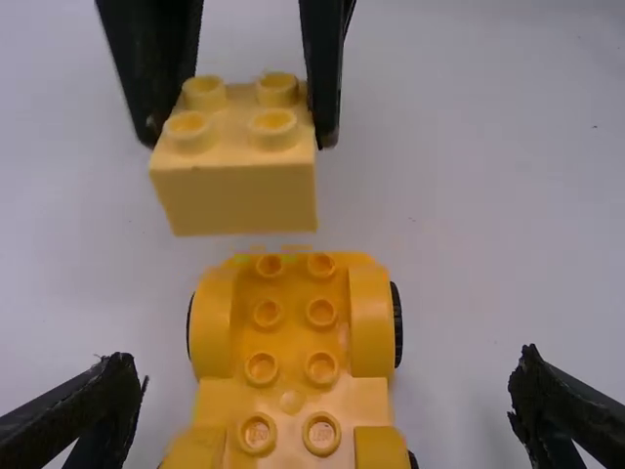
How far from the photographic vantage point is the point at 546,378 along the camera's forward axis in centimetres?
8.1

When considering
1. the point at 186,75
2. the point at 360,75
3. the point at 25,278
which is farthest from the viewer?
the point at 360,75

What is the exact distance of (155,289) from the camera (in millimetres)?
146

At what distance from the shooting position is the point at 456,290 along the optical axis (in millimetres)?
141

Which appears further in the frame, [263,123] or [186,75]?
[186,75]

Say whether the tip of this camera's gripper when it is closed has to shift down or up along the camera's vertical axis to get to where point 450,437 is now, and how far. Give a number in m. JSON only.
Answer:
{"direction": "down", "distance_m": 0.024}

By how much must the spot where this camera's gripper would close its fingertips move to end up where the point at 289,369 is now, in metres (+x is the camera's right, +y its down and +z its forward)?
(-0.009, 0.001, 0.009)

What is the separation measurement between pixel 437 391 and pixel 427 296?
0.110 ft

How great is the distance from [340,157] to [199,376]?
0.396 feet

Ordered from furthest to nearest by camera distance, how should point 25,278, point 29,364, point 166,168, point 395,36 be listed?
point 395,36 > point 25,278 > point 29,364 > point 166,168

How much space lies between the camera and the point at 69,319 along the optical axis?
14.0cm

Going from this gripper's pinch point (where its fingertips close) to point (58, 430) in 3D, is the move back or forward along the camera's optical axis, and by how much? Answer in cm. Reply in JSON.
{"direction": "back", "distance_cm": 2.7}

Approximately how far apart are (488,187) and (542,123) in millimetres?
59

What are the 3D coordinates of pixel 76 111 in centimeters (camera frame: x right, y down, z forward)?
(-14.2, -7.3, 21.9)

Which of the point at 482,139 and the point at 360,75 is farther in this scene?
the point at 360,75

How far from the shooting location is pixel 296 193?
7.6cm

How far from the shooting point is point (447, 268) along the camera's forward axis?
0.481ft

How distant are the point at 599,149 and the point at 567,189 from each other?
0.036m

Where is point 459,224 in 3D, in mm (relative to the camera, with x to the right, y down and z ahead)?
(58, -6, 159)

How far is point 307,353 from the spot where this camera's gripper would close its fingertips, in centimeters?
1.2

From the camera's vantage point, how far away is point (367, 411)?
0.097 m

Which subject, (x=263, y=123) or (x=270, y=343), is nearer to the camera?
(x=263, y=123)

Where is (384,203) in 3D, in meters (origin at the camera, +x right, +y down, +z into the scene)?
(0.028, -0.015, 0.167)

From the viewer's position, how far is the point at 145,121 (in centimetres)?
7.8

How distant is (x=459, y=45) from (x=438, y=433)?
0.235 m

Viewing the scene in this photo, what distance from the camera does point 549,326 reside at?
0.429ft
